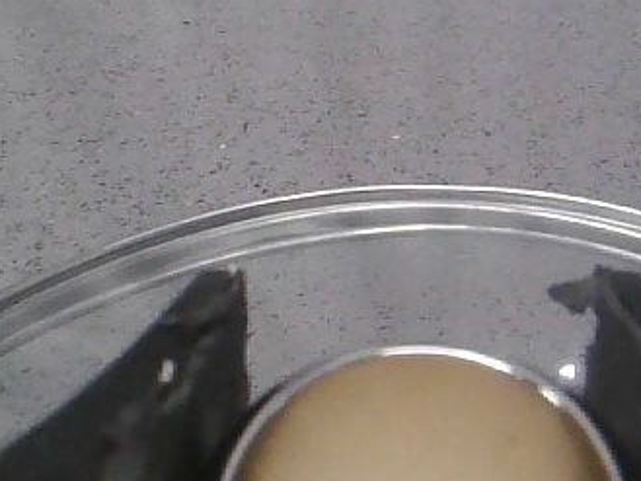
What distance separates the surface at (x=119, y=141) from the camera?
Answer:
approximately 42.6 cm
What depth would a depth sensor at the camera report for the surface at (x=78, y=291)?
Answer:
approximately 19.9 cm
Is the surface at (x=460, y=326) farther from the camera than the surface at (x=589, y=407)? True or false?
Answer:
true
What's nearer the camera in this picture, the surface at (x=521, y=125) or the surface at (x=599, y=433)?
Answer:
the surface at (x=599, y=433)
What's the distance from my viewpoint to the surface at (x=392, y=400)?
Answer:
approximately 10.1 cm
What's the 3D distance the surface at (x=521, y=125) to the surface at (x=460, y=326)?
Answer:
approximately 13.0 cm
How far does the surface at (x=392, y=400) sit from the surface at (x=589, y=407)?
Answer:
approximately 2.3 cm
